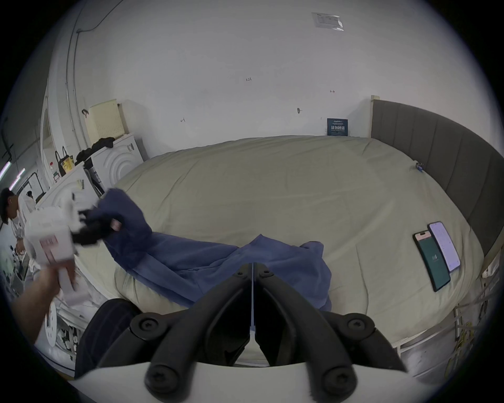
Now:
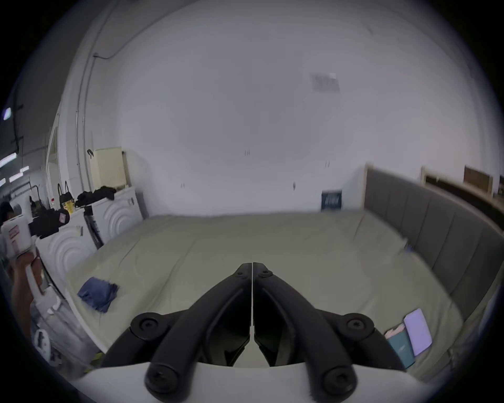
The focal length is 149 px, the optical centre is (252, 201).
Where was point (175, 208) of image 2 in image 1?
[175, 145]
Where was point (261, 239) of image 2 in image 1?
[266, 152]
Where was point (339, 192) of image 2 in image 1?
[345, 120]
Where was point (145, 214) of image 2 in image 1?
[145, 157]
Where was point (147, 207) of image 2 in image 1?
[147, 151]
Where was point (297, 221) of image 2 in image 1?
[302, 140]
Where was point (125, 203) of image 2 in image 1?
[125, 149]
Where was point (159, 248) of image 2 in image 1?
[161, 175]
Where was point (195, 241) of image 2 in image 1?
[197, 162]
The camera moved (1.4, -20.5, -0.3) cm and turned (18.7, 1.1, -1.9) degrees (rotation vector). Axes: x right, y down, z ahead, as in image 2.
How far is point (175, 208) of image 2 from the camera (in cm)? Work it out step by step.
Match in image 1: (175, 145)
Lens distortion: too large to triangulate
Depth by eye ~ 137.1 cm
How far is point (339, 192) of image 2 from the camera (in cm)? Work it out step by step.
Match in image 1: (345, 120)
Lens distortion: too large to triangulate
Depth by eye ~ 106.4 cm
